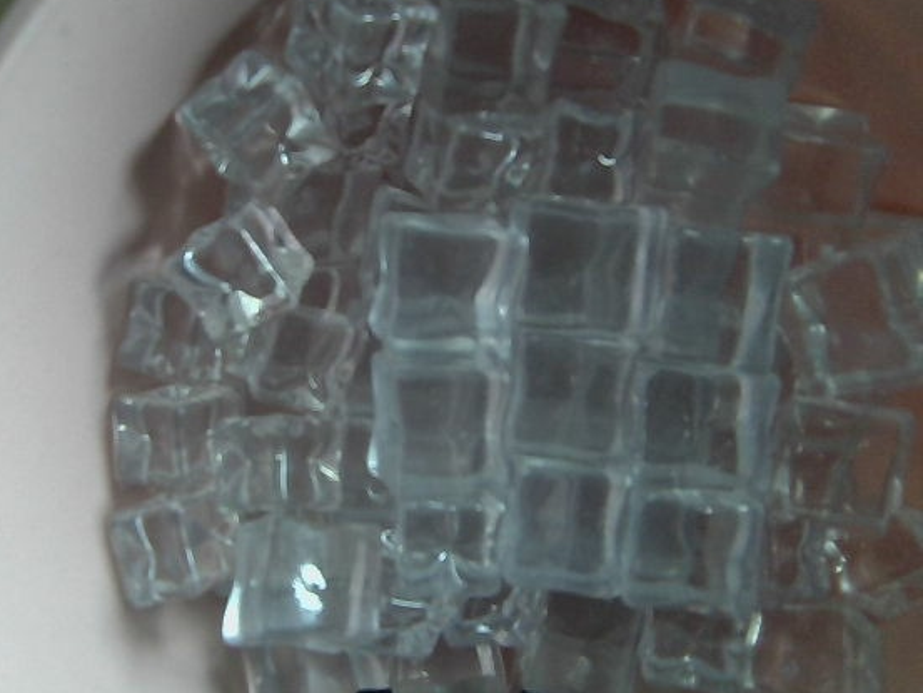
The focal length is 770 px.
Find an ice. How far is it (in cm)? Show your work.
Location: (161, 426)
Edges: (177, 384), (177, 483)
Apparent span = 483 - 384 = 99 px
Physical span ≈ 1.9 cm
Distance = focal length · physical span / apparent span = 770 · 1.9 / 99 = 14.8 cm
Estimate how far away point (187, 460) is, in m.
0.147
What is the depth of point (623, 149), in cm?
14.3
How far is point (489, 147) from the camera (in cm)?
14.1
